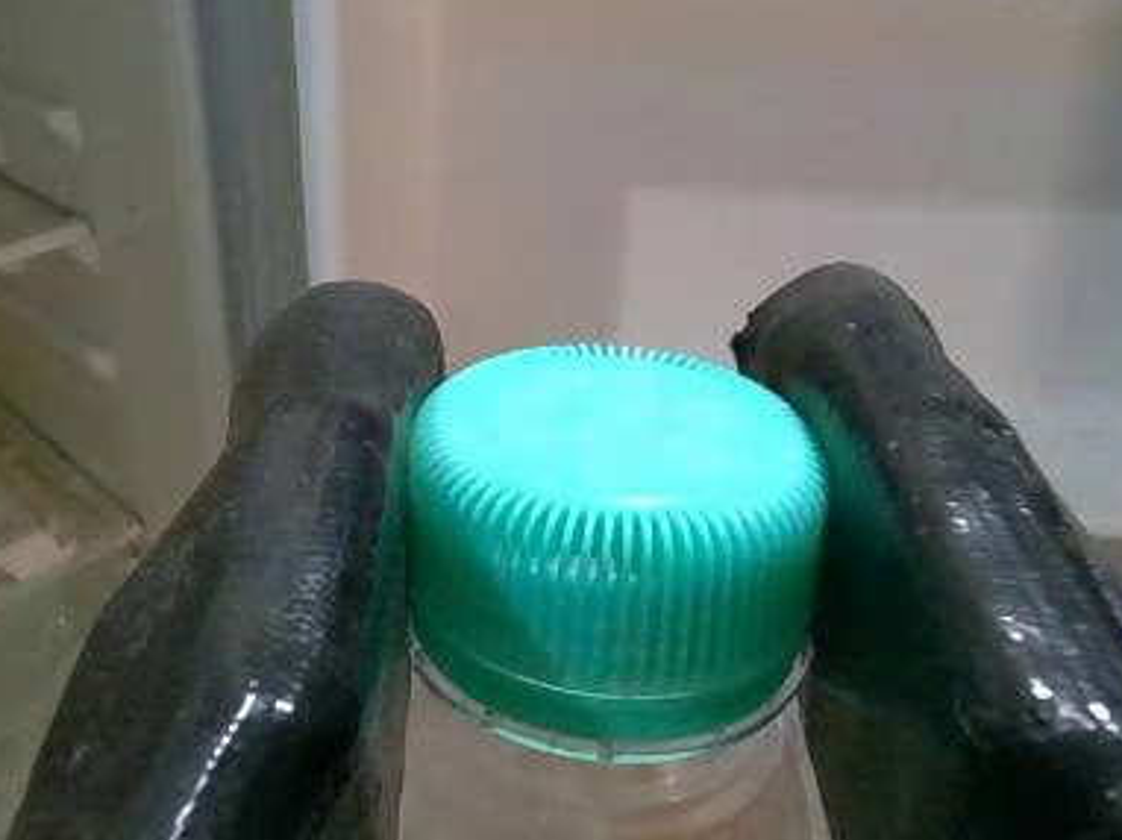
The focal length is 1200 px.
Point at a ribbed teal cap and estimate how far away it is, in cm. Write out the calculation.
Location: (612, 503)
Endpoints: (412, 524), (815, 564)
Size in pixels = sqrt((815 - 412)^2 + (564 - 524)^2) = 405 px
True size ≈ 2.6 cm
Depth = focal length * true size / size in pixels = 1200 * 2.6 / 405 = 7.7 cm
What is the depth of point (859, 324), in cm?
8.7
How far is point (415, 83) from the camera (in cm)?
39.1
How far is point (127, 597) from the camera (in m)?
0.064
